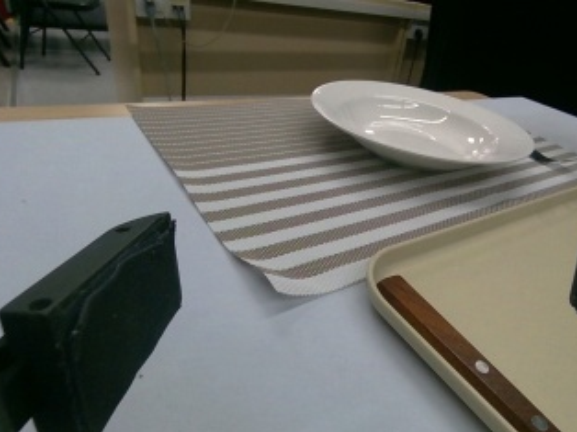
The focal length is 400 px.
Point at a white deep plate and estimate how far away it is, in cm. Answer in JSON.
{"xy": [425, 129], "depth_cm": 43.8}
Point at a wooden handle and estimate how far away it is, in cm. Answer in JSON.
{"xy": [482, 375], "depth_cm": 16.1}
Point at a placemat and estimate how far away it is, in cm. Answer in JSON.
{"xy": [304, 201], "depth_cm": 28.1}
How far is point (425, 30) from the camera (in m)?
1.970
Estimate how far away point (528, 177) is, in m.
0.390
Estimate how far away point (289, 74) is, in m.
1.694
